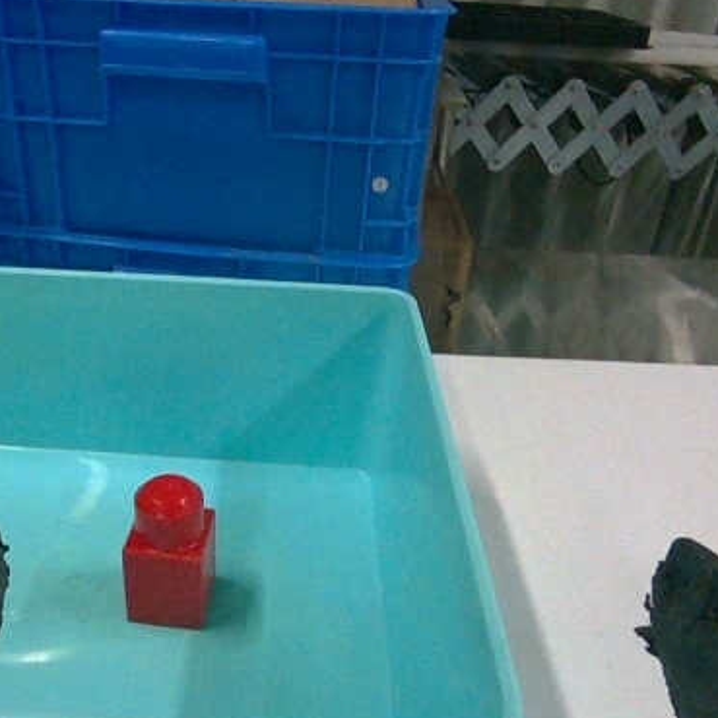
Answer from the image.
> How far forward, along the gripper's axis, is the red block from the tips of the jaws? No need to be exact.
About 140 mm, forward only.
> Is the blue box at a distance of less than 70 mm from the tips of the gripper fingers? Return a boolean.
false
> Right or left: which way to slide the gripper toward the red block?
The answer is left.
